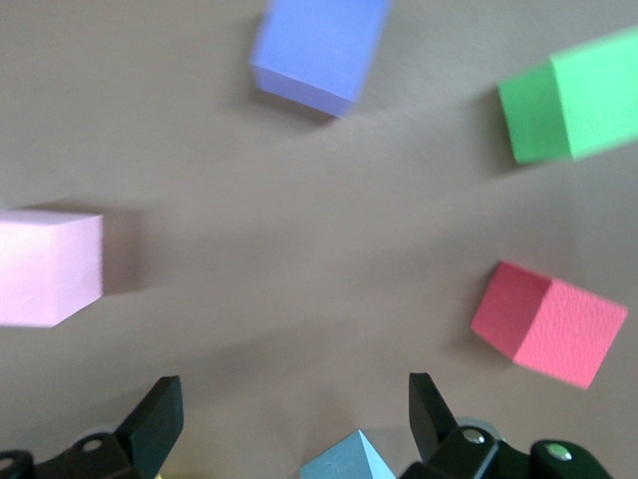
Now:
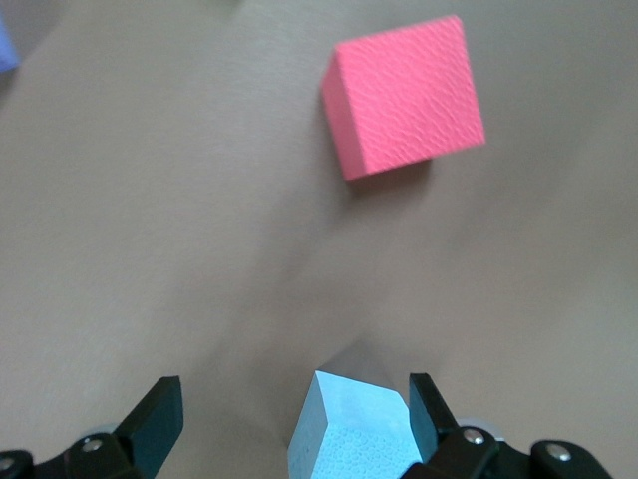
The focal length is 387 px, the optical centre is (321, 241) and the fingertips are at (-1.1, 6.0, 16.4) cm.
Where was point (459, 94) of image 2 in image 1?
[594, 352]
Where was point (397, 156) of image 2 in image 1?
[535, 363]
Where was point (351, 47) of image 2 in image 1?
[561, 287]
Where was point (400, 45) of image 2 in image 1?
[585, 304]
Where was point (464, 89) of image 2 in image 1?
[599, 351]
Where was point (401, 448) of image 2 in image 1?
out of view
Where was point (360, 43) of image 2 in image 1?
[567, 288]
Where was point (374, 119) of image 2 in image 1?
[540, 334]
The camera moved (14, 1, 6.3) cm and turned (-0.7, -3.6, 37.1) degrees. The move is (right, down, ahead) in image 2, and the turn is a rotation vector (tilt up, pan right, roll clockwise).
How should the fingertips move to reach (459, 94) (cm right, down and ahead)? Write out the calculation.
Same point in image 1: (594, 352)
Lens distortion: small
Without the rotation = (594, 352) rotated by (0.7, 3.6, -37.1) degrees = (642, 149)
Shift in x = 642 − 459 = 183 px
Pixels from centre = 642 − 321 = 321 px
Depth = (focal length × move right − pixels from centre × move ahead) / shift = (387 × 14 − 321 × 6.3) / 183 = (5418 − 2022.3) / 183 = 3395.7 / 183 = 18.6 cm
Right of the camera = (x − centre x) × depth / focal length = (459 − 321) × 18.6 / 387 = 6.6 cm
Down from the camera = (y − centre y) × depth / focal length = (94 − 241) × 18.6 / 387 = -7.1 cm
From the fingertips = (right, down, depth) − fingertips = (6.6, -7.1, 18.6) − (-1.1, 6.0, 16.4) = (7.7, -13.1, 2.2) cm
Is that point where the fingertips would close? no
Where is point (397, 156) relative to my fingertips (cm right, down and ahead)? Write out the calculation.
Same point in image 1: (535, 363)
Lens distortion: small
Without the rotation = (535, 363) rotated by (0.7, 3.6, -37.1) degrees = (597, 196)
Shift in x = 597 − 397 = 200 px
Pixels from centre = 597 − 321 = 276 px
Depth = (focal length × move right − pixels from centre × move ahead) / shift = (387 × 14 − 276 × 6.3) / 200 = (5418 − 1738.8) / 200 = 3679.2 / 200 = 18.4 cm
Right of the camera = (x − centre x) × depth / focal length = (397 − 321) × 18.4 / 387 = 3.6 cm
Down from the camera = (y − centre y) × depth / focal length = (156 − 241) × 18.4 / 387 = -4.0 cm
From the fingertips = (right, down, depth) − fingertips = (3.6, -4.0, 18.4) − (-1.1, 6.0, 16.4) = (4.7, -10.0, 2.0) cm
Is that point where the fingertips would close? no
